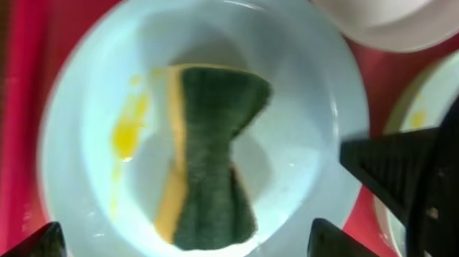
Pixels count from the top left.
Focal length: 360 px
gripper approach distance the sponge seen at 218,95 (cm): 9.4
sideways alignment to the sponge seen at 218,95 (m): 0.015 right
